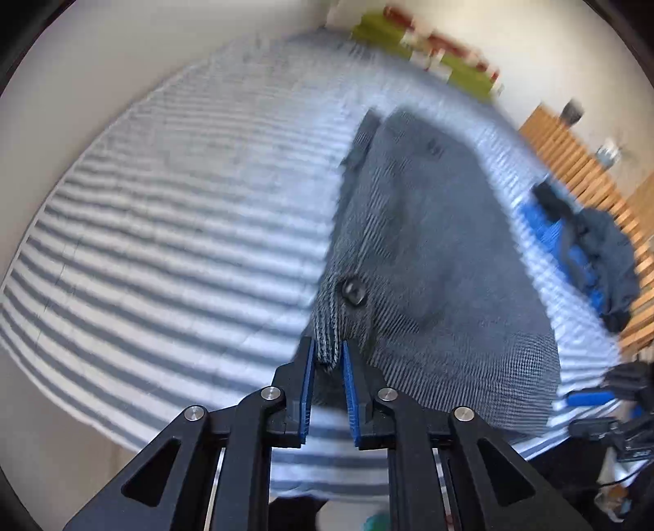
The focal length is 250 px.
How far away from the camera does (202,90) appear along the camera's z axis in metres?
0.336

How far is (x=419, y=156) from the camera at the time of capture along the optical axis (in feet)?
1.032

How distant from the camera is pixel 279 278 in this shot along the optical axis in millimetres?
201

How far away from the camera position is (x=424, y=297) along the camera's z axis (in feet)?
0.664

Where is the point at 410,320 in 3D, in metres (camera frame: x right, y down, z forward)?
(0.064, 0.033, 0.188)

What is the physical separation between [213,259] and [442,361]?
0.663 feet

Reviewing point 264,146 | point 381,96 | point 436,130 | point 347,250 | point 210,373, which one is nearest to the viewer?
point 210,373

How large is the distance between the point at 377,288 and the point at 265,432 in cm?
14.4

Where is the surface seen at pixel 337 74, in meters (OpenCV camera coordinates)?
(0.024, -0.523, 0.493)

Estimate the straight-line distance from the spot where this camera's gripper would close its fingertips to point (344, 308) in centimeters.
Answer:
4.2

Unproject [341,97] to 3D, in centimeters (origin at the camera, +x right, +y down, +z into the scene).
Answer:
(2.9, -37.2, 42.1)

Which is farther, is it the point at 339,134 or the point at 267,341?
the point at 339,134

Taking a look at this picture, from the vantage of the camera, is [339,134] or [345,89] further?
[345,89]

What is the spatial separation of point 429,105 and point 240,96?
0.544m

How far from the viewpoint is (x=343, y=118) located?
0.375 m

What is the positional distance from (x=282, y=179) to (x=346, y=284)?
154 millimetres

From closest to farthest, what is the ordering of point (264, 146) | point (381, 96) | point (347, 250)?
1. point (347, 250)
2. point (264, 146)
3. point (381, 96)

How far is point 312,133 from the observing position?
0.329 metres

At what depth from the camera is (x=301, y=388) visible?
82 millimetres

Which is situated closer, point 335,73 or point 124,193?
point 124,193

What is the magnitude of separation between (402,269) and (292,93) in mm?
407

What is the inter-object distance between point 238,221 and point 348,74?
1.929 feet

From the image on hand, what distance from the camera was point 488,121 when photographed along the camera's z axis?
2.490 feet

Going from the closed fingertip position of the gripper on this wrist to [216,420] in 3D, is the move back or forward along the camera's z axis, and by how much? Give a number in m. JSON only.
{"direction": "back", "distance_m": 0.065}

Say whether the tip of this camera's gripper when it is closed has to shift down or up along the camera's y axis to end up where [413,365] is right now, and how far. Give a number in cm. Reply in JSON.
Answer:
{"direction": "down", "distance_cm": 2.8}

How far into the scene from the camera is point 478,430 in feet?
0.181

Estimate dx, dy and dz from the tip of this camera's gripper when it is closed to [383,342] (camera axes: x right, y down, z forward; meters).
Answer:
(0.040, 0.010, 0.041)
